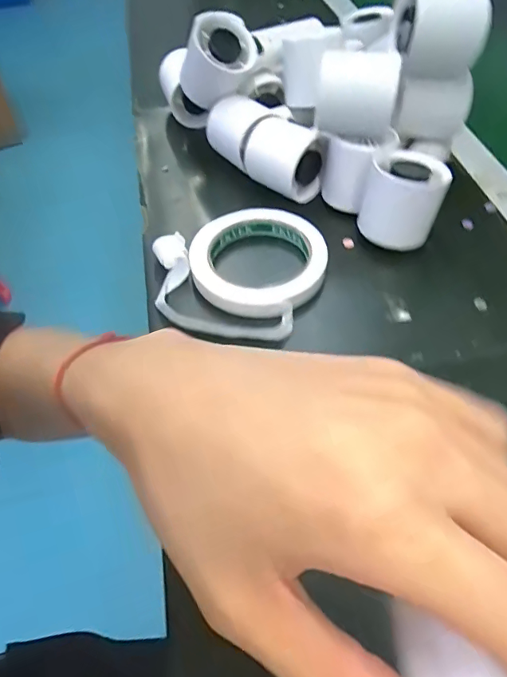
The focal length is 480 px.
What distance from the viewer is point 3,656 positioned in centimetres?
43.4

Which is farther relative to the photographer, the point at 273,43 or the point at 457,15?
the point at 273,43

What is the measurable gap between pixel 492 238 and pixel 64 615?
1.664 feet

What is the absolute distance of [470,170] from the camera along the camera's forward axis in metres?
0.442

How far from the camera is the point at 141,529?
0.455 meters

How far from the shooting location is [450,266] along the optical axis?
37.9 centimetres

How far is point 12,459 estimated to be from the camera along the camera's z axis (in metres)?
0.393

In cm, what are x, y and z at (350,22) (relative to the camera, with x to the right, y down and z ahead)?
(10.7, -34.8, 52.8)

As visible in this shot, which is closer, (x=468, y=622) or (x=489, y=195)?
(x=468, y=622)

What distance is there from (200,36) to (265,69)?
0.068 metres

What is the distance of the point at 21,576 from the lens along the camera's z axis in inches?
16.76

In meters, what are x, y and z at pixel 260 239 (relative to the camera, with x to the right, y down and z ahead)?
(0.006, -0.083, 0.402)

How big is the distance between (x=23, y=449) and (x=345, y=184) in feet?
1.130

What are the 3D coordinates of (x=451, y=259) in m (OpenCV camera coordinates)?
(0.160, -0.063, 0.384)

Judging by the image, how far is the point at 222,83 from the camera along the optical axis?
1.397 ft

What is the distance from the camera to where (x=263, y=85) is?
1.491 ft

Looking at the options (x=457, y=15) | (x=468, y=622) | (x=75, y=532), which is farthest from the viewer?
(x=75, y=532)

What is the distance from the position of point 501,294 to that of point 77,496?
1.281 ft

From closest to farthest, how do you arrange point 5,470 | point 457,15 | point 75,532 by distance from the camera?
1. point 457,15
2. point 5,470
3. point 75,532

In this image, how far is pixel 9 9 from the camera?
6.055 ft

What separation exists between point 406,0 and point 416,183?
140 mm
